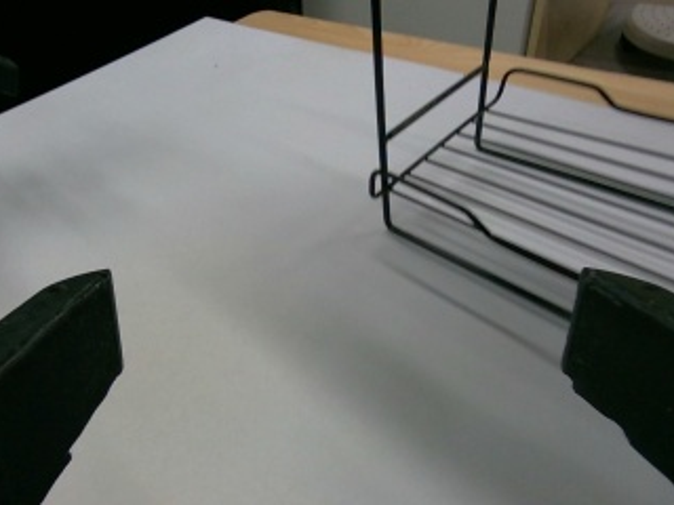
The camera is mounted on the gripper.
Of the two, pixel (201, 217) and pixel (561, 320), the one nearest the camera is pixel (561, 320).
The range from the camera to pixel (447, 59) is 19.5 inches.
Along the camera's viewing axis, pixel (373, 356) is 9.2 inches out.
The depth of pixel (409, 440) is 7.9 inches.
